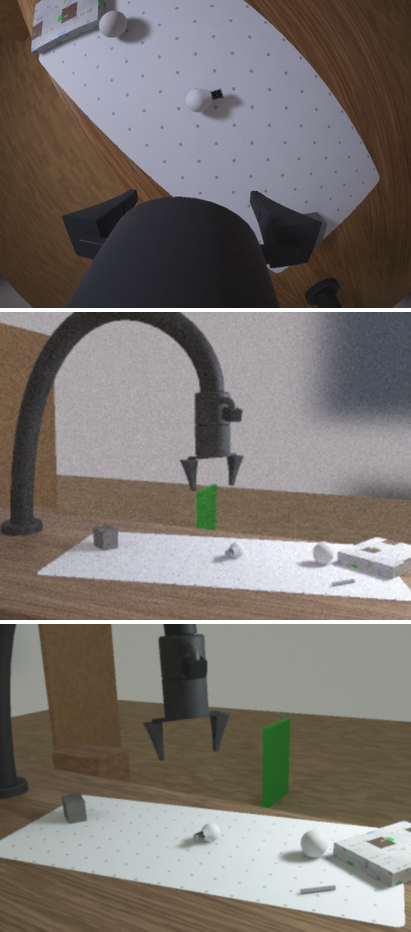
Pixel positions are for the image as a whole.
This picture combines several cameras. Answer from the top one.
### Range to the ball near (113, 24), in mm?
193

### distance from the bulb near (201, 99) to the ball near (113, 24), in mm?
155

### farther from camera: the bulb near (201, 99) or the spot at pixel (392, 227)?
spot at pixel (392, 227)

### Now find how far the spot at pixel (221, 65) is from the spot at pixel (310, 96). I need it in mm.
131

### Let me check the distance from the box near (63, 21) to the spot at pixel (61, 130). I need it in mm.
969

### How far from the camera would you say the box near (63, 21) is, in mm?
200

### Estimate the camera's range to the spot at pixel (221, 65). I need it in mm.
239

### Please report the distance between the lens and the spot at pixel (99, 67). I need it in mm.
242

